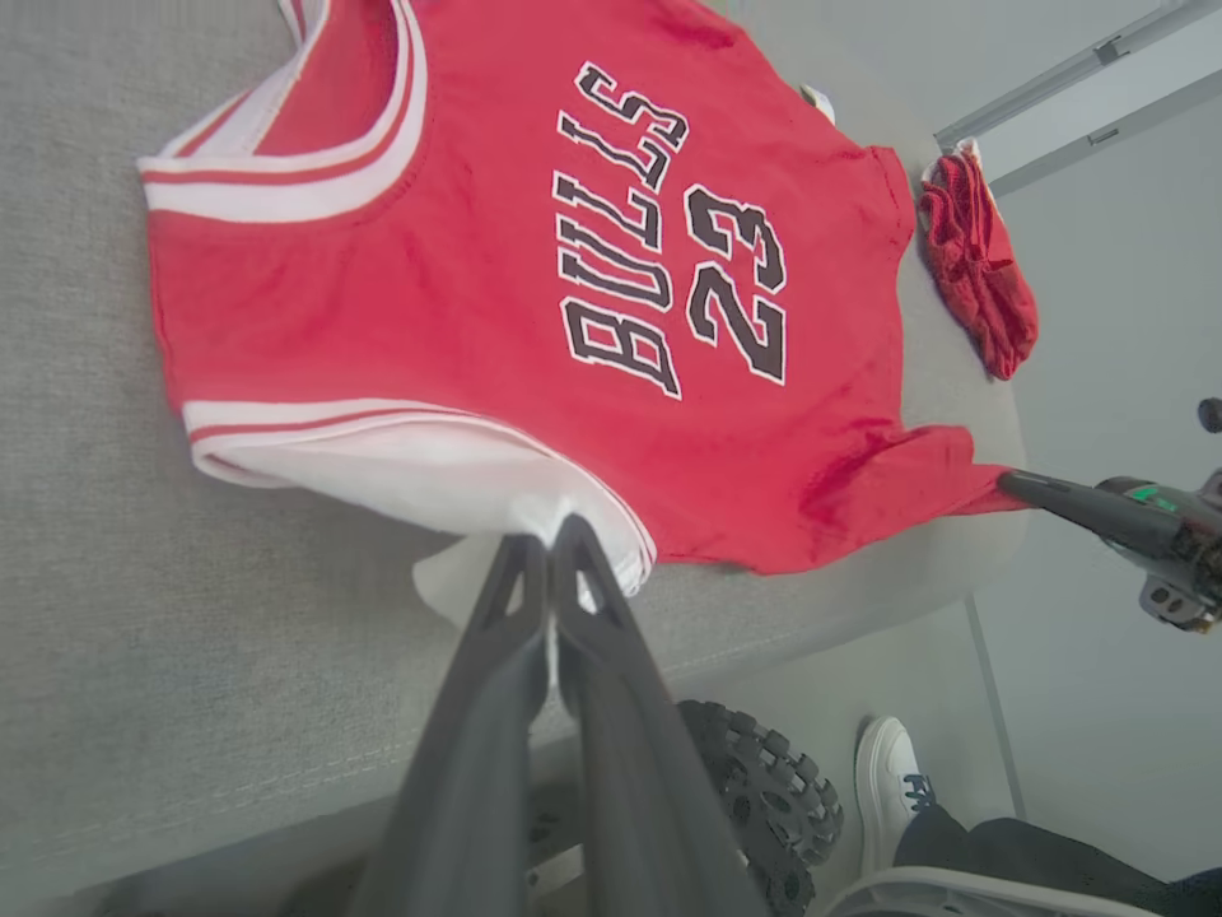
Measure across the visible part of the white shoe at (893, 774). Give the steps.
True span ≈ 18.2 cm
Opposite edges: (889, 717), (899, 842)
Apparent span = √((899 − 889)² + (842 − 717)²) = 125 px
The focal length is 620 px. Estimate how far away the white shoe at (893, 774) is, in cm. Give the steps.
Depth = focal length × true span / apparent span = 620 × 18.2 / 125 = 90.3 cm
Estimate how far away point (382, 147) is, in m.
0.199
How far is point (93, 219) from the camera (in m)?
0.157
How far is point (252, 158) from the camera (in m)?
0.172
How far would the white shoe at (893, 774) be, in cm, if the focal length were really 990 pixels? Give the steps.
Depth = focal length × true span / apparent span = 990 × 18.2 / 125 = 144.1 cm
